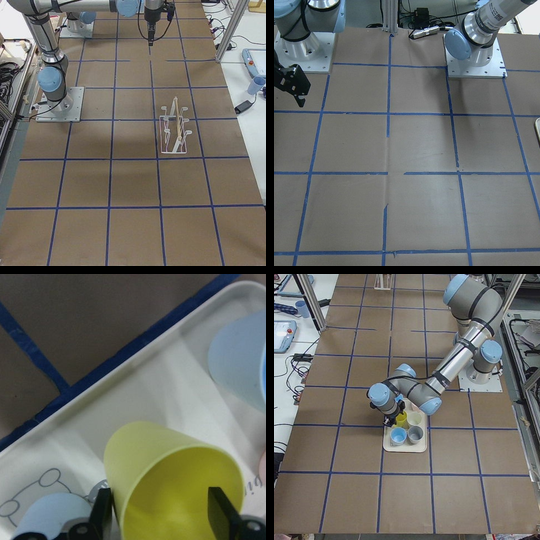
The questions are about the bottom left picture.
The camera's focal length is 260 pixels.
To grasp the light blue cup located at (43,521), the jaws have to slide left.
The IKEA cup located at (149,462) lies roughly 3.8cm from the fingertips.
